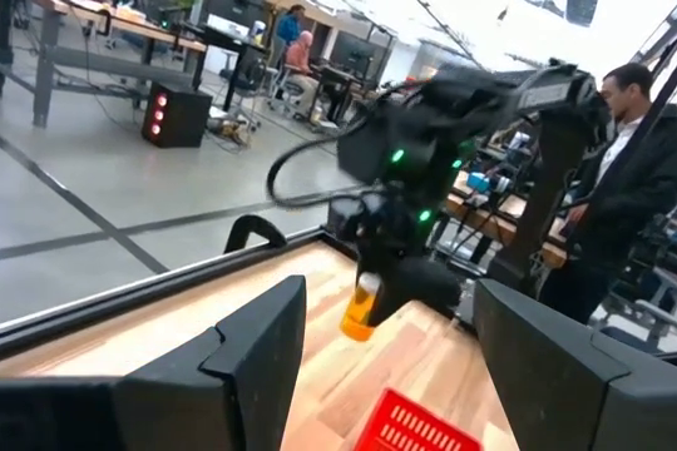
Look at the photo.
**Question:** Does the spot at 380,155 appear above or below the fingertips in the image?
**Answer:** The spot at 380,155 appears above the fingertips in the image.

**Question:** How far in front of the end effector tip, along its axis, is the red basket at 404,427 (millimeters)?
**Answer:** 228 millimeters more.

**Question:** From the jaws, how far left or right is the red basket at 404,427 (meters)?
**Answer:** That's 0.037 meters to the right.

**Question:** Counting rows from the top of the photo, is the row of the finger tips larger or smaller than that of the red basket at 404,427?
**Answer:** The row number is smaller for the finger tips.

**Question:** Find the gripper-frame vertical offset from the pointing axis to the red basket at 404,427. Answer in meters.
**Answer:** Move 0.282 meters down.

